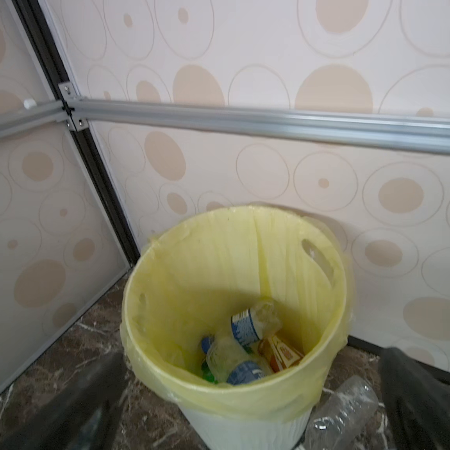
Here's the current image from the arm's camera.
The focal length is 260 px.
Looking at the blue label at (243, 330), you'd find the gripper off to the right in this shot.
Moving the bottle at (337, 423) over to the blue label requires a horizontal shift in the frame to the left.
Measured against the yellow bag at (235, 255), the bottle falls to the right in the image.
